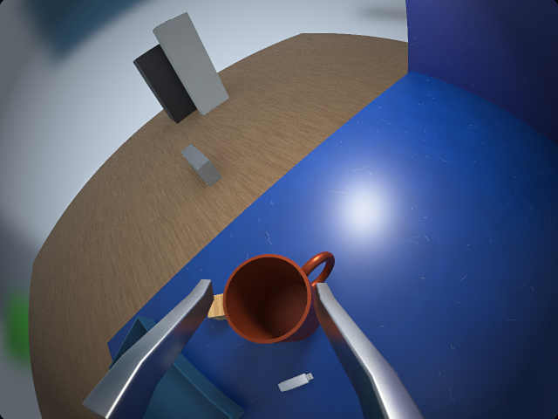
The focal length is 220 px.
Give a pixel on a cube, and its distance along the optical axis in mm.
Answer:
[217,308], 249 mm

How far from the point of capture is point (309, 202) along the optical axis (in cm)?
33.6

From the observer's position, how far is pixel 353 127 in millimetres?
407

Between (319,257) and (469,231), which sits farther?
(469,231)

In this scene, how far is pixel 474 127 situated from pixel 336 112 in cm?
168.2

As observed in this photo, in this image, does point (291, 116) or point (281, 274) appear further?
point (291, 116)

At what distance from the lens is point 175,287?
316 millimetres

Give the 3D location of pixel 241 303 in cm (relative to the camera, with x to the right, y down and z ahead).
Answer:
(-3.8, 9.6, 20.5)

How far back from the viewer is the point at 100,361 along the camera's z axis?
3.416ft

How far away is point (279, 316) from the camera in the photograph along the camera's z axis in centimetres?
24.8

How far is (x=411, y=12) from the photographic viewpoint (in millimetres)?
343

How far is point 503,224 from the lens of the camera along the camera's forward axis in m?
0.206

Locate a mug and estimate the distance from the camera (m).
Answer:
(274, 298), 0.264 m

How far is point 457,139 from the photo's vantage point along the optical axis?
317 mm

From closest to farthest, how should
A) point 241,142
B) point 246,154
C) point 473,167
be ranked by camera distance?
point 473,167, point 246,154, point 241,142

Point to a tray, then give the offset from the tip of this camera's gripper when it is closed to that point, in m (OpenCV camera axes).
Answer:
(178,389), offset (-0.136, 0.203, 0.066)

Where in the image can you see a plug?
(295, 381)

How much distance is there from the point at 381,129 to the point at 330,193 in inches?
7.62

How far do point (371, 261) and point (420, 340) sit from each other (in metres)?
0.123

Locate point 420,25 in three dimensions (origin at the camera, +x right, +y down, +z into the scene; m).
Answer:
(0.404, -0.523, 0.356)

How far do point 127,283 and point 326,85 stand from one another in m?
2.848
